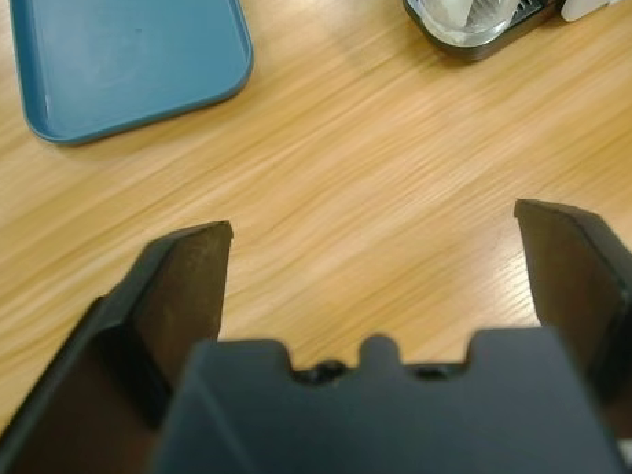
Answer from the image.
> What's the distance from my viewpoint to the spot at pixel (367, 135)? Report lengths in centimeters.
29.1 cm
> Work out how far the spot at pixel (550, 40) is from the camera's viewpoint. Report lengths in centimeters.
28.5 cm
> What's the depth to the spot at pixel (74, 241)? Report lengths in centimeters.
30.7 cm
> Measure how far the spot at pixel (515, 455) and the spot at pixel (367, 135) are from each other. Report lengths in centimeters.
26.9 cm
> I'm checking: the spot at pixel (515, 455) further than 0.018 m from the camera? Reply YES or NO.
YES
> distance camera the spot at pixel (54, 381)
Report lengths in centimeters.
6.9 cm
